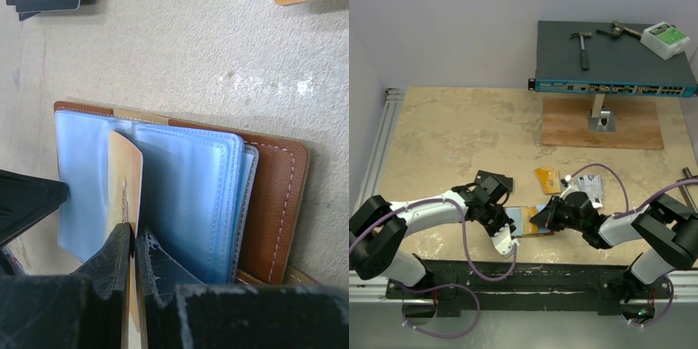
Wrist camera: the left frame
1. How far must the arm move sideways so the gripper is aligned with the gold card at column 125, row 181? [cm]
0.5 to the left
